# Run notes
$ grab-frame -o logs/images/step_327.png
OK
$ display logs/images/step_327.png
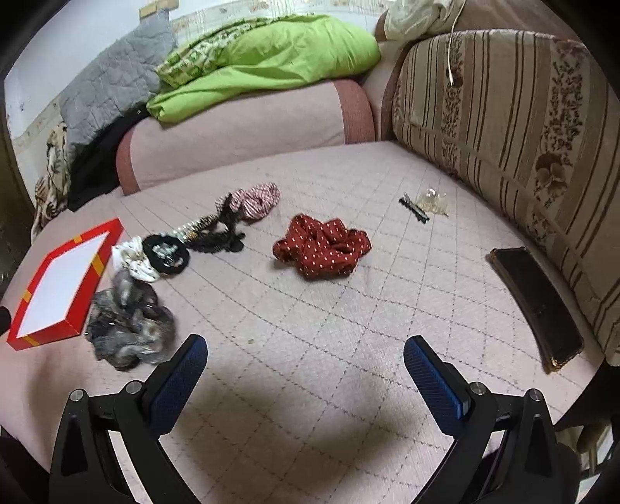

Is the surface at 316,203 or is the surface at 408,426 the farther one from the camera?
the surface at 316,203
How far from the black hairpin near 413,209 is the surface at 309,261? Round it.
approx. 0.19 m
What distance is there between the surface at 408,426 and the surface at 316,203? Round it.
approx. 0.30 m
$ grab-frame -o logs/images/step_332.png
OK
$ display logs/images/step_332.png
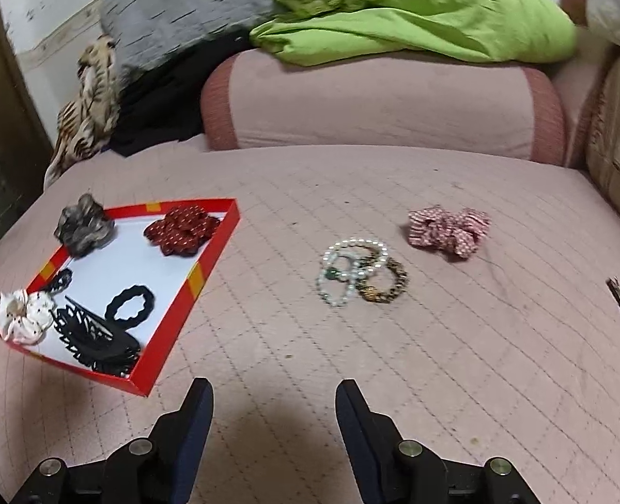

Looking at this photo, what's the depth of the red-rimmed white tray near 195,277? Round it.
approx. 0.30 m
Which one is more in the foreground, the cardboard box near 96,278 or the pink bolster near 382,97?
the cardboard box
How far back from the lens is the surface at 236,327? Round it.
approx. 0.27 m
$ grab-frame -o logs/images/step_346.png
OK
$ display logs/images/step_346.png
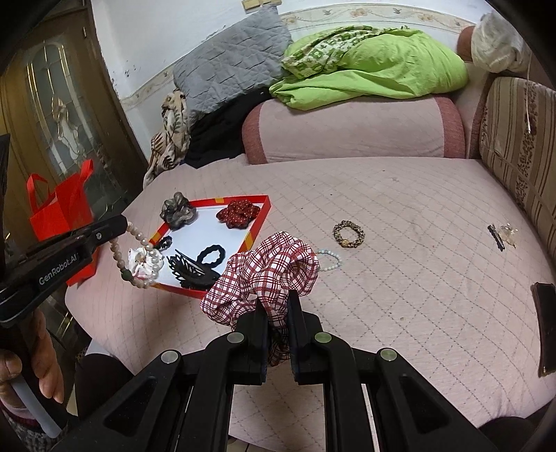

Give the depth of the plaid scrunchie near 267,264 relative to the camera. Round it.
approx. 0.13 m
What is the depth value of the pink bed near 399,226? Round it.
approx. 0.34 m
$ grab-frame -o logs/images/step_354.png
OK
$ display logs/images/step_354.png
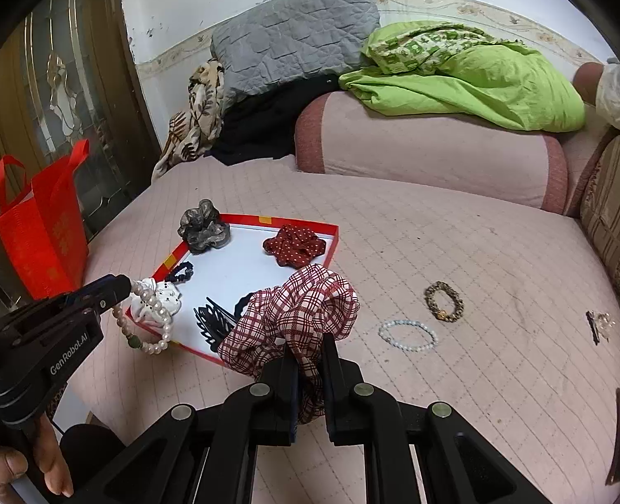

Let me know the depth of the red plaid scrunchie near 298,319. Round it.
approx. 0.11 m
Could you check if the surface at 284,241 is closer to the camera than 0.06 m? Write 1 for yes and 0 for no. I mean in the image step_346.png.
0
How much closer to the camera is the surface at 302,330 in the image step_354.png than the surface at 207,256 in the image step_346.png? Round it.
0.28 m
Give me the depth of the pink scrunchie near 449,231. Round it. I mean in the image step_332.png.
approx. 0.30 m
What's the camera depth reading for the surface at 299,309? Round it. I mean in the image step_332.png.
approx. 0.28 m
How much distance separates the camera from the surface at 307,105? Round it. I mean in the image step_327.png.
approx. 0.53 m
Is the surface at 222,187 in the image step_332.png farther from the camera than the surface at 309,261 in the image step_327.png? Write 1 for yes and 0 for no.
1
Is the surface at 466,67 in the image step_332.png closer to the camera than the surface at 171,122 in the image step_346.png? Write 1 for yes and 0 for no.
1
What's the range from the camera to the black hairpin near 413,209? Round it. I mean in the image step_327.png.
approx. 0.31 m
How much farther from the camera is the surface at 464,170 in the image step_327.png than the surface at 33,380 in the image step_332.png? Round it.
0.13 m
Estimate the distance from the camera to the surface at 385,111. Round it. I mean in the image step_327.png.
approx. 0.55 m
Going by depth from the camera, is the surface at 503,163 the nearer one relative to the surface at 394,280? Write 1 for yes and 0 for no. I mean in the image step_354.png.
0
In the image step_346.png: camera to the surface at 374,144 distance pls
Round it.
approx. 0.56 m
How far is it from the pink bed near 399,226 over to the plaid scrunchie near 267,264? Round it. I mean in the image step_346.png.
approx. 0.32 m
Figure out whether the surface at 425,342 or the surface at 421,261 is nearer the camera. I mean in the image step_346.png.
the surface at 425,342
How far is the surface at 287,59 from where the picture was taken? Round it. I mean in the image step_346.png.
approx. 0.49 m
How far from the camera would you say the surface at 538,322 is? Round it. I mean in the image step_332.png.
approx. 0.24 m
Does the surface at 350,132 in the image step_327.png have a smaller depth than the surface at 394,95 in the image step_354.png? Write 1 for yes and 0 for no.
0
